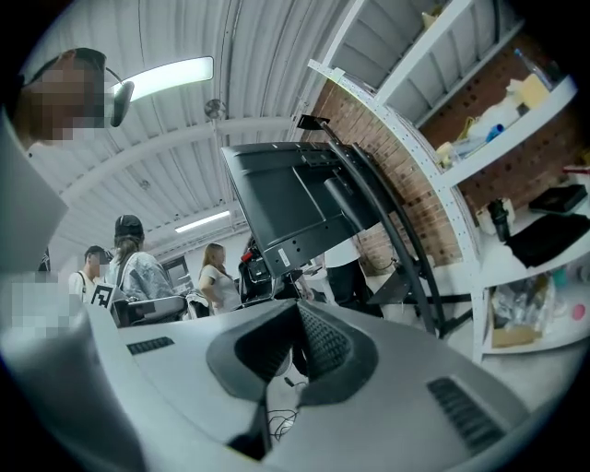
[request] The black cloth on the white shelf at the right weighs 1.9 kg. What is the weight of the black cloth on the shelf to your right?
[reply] 1.9 kg
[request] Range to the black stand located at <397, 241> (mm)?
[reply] ~551 mm
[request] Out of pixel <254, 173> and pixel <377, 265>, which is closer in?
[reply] pixel <254, 173>
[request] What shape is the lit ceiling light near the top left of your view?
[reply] It is a long, narrow rectangle, slightly curved by the lens.
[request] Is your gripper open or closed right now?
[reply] The black jaws look slightly open, with a narrow gap between them.
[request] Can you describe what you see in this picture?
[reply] A fisheye view of a workshop-like room shows a large dark screen on a stand, white shelves holding assorted items against brick, and several people standing under a white ribbed ceiling.
